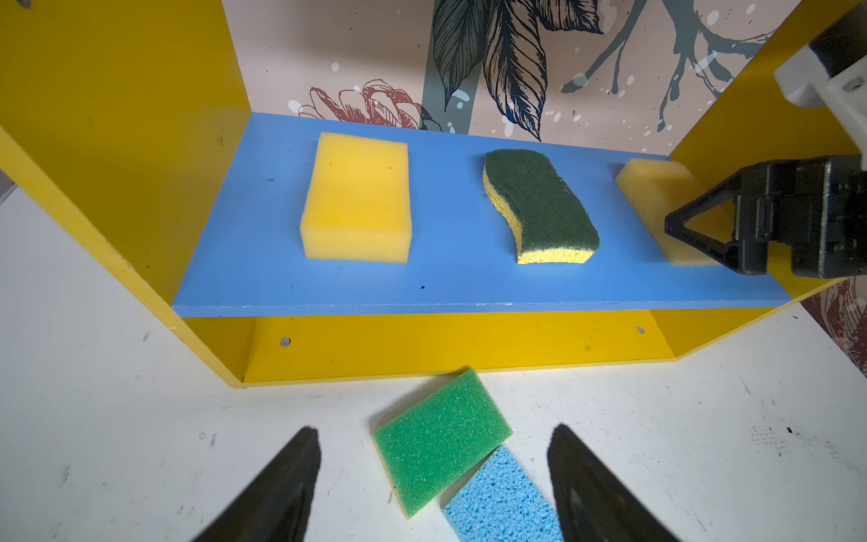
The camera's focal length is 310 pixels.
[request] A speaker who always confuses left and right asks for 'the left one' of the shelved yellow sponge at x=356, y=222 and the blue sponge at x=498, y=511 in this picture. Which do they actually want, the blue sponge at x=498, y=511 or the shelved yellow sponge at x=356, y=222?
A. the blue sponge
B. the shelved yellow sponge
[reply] A
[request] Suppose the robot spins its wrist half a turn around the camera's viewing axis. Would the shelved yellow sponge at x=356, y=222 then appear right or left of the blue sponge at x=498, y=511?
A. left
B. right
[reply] B
